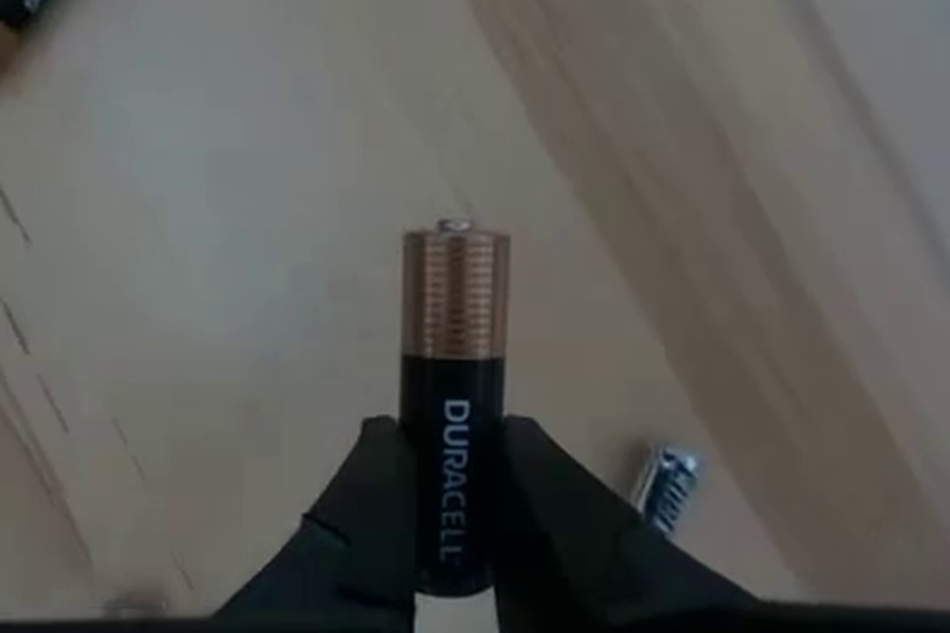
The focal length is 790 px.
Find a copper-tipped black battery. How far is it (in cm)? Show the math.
Location: (457, 252)
Endpoints: (446, 596), (457, 222)
Size in pixels = sqrt((457 - 446)^2 + (596 - 222)^2) = 374 px
True size: about 4.5 cm
Distance = focal length * true size / size in pixels = 790 * 4.5 / 374 = 9.5 cm
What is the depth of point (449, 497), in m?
0.094
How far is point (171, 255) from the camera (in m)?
0.145
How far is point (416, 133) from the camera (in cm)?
14.1
